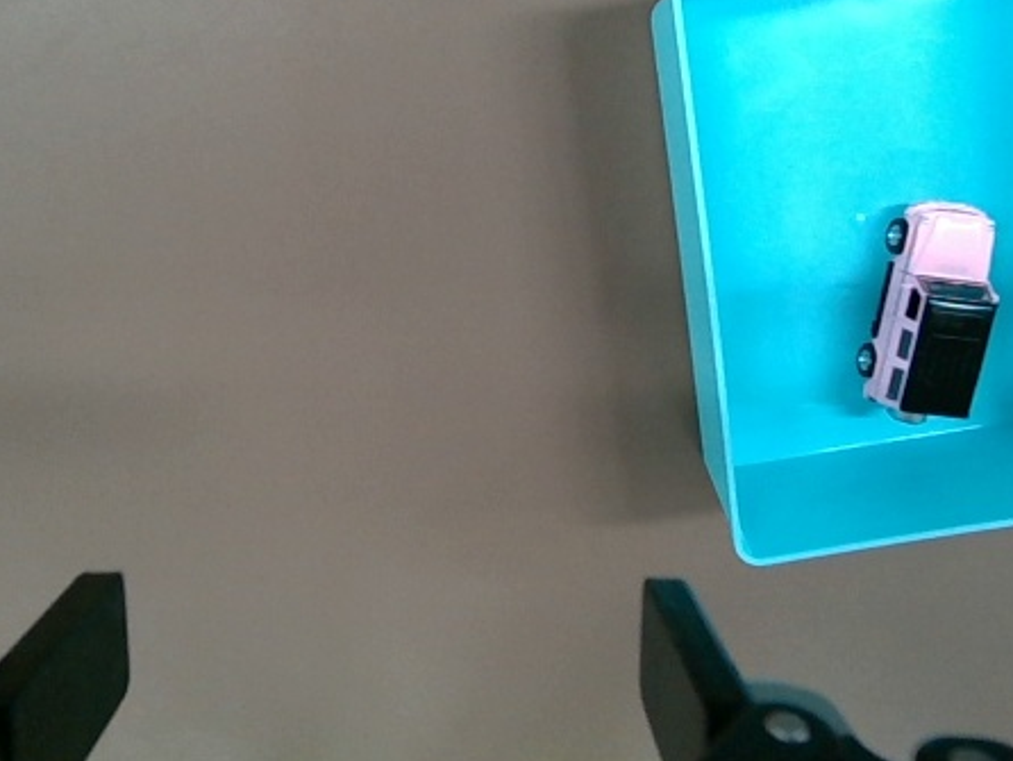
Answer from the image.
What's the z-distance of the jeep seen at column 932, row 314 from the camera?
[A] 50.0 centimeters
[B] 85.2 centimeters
A
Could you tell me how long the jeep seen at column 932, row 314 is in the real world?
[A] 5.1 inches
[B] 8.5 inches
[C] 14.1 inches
A
